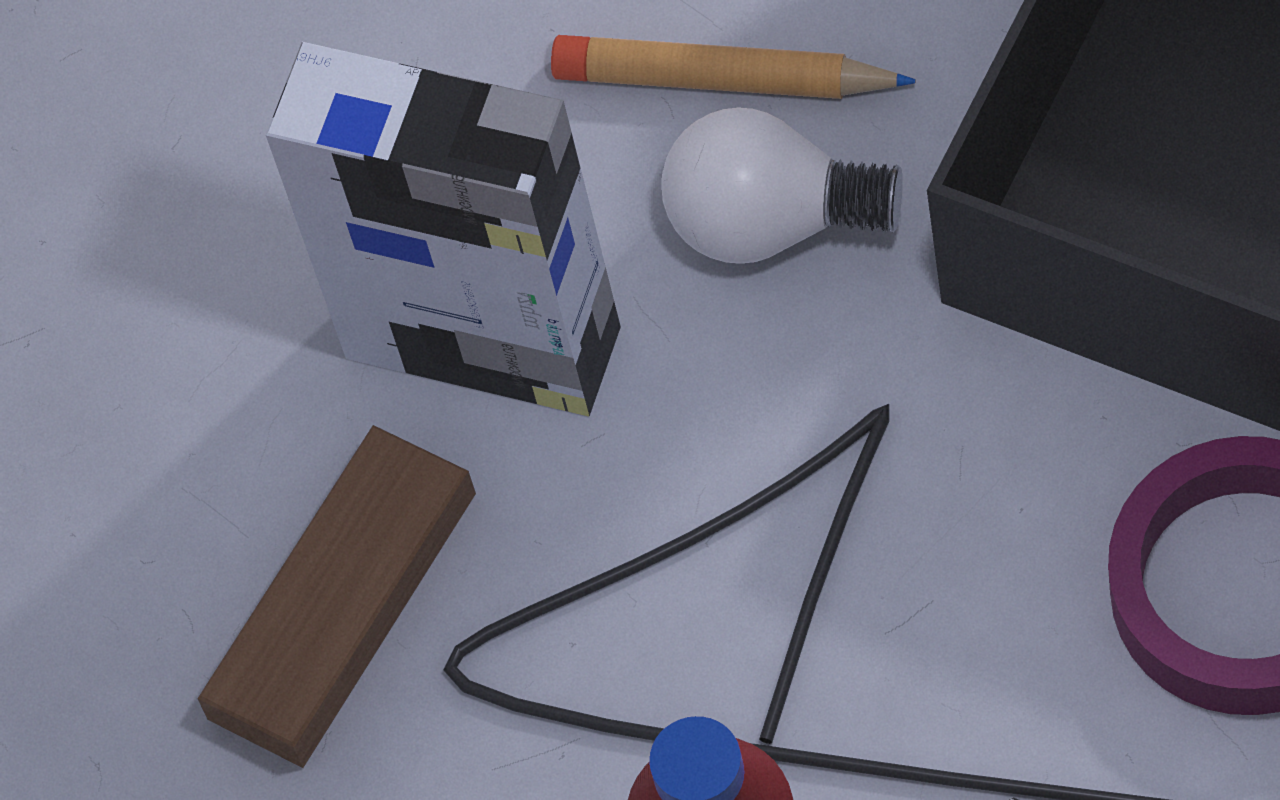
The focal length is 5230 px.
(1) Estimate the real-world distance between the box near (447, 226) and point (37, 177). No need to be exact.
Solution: Roughly 25 centimeters.
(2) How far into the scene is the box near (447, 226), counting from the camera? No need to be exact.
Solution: Roughly 184 centimeters.
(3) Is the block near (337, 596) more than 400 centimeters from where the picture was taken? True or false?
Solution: False.
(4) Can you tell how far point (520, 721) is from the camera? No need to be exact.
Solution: Roughly 190 centimeters.
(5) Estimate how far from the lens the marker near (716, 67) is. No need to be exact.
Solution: Roughly 199 centimeters.
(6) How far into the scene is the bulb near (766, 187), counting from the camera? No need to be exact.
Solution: Roughly 192 centimeters.
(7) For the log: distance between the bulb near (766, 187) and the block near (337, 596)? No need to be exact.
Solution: Roughly 22 centimeters.
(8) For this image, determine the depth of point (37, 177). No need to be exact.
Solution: Roughly 202 centimeters.
